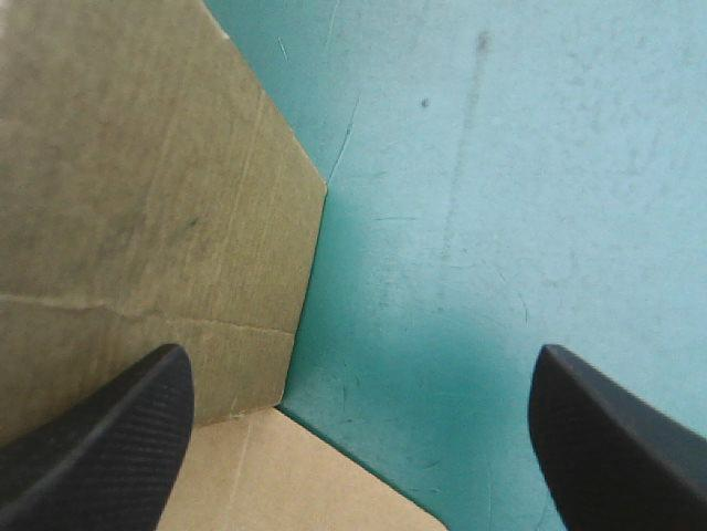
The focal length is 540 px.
What's the range from the camera to pixel <358, 476>? (in millimeters)

Somewhere near 233 mm.

What's the range from the camera to pixel <331, 24>? (in millimeters)

266 mm, roughly.

Please report the distance between the lens and pixel <262, 63>. (in millimeters)

About 269 mm from the camera.

If I drew a straight line from pixel <405, 335> to pixel <331, 24>, how long would it be? (in millimeters)

Approximately 152 mm.

